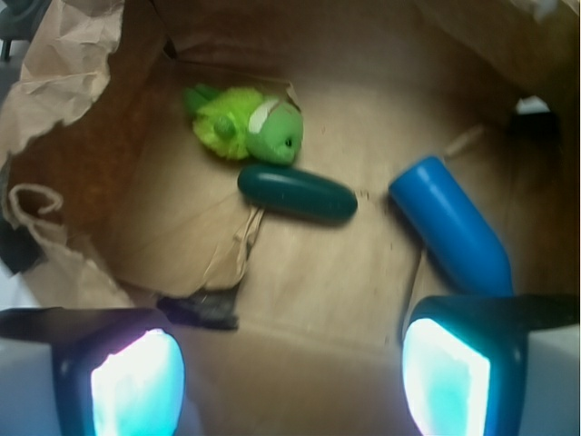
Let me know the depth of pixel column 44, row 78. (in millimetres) approx. 105 mm
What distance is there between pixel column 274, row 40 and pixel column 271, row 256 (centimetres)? approx. 14 cm
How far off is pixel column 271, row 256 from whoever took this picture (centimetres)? approx. 19 cm
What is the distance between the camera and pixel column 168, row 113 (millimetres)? approx. 200 mm
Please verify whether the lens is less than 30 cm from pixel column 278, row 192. yes
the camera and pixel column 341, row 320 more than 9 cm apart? yes
